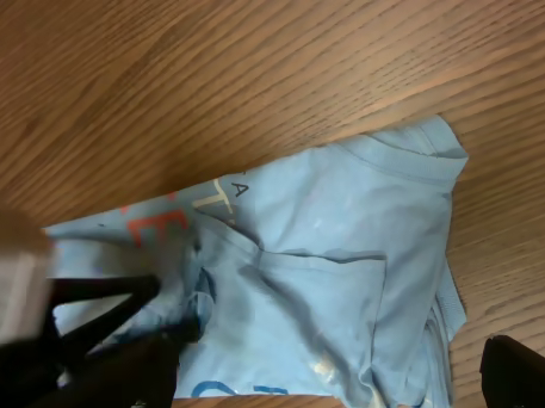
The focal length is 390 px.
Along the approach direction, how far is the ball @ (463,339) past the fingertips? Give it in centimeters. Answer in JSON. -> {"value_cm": null}
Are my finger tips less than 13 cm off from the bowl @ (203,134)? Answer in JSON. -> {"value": null}
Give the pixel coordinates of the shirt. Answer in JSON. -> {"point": [332, 274]}
